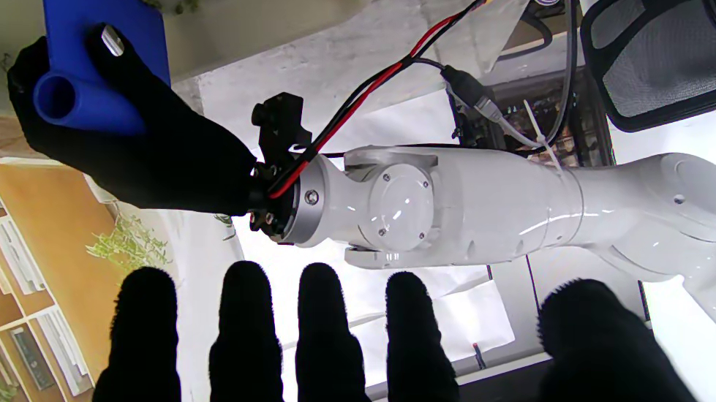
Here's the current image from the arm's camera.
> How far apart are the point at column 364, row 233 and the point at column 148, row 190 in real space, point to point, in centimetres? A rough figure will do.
16
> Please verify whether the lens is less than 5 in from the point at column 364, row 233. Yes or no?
no
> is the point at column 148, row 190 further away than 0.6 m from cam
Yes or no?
no
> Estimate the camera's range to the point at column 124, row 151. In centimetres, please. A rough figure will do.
23
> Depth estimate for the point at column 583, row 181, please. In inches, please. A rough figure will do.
14
